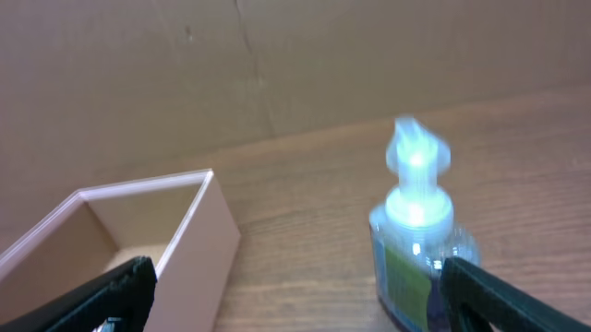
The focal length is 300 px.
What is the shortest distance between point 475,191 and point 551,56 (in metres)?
0.38

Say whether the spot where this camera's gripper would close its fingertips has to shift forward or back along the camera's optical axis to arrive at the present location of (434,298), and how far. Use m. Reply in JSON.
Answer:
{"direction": "forward", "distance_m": 0.096}

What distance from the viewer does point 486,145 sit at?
44.7 centimetres

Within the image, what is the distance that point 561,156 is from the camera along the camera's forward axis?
1.271 feet

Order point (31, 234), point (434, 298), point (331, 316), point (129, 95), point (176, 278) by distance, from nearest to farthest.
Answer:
point (434, 298)
point (176, 278)
point (331, 316)
point (31, 234)
point (129, 95)

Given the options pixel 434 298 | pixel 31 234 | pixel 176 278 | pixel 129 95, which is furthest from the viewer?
pixel 129 95

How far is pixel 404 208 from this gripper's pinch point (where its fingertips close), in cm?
11.8

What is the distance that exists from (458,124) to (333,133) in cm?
22.2

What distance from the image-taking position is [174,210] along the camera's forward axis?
14.97 inches

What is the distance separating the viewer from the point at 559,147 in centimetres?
40.5

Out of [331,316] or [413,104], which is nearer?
[331,316]

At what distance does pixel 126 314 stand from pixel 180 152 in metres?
0.63

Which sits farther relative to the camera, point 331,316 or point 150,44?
point 150,44

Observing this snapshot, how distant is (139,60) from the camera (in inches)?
22.37

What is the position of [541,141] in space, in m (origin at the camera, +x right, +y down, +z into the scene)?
(0.355, -0.033, 0.424)

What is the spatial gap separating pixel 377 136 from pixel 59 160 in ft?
2.34

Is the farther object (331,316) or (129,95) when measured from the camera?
(129,95)

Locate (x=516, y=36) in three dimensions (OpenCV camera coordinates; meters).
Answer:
(0.395, -0.227, 0.523)

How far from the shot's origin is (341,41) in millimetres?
540

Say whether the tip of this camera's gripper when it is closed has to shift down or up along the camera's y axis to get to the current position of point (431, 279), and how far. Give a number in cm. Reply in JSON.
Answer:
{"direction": "down", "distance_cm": 3.6}

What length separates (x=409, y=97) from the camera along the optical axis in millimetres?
587

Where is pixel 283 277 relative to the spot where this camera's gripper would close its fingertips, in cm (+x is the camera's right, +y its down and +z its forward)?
(-1.0, 8.6, 22.7)

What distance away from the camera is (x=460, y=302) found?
83 mm

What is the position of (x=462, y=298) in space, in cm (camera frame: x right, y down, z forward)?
(4.7, 3.7, 8.2)

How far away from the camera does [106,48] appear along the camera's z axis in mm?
559

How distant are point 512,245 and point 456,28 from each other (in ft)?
1.31

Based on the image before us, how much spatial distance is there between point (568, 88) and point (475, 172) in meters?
0.33
